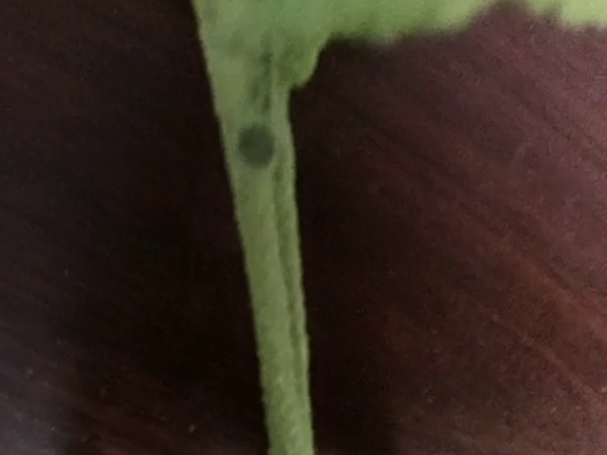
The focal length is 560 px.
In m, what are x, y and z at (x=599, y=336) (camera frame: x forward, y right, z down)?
(0.107, 0.064, 0.022)

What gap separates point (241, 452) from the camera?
0.095 meters

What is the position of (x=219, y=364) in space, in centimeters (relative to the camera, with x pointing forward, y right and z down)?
(9.3, -1.4, 2.4)

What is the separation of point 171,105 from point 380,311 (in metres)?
0.050

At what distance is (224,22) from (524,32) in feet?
0.194

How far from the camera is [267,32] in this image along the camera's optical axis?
77mm

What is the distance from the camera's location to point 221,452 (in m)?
0.095

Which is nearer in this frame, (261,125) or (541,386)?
(261,125)

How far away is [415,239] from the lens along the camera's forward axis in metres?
0.098

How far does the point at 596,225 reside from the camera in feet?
0.342

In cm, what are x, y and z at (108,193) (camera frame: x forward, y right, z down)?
(8.8, -3.2, -0.6)

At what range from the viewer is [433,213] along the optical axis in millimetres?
98

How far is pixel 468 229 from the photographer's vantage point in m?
0.100

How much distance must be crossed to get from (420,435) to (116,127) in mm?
79

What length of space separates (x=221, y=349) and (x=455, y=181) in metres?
0.051

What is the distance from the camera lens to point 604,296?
106mm

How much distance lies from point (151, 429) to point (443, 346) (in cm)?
5.5

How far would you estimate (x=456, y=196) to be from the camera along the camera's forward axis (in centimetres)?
9.9

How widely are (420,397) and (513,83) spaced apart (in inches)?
2.42
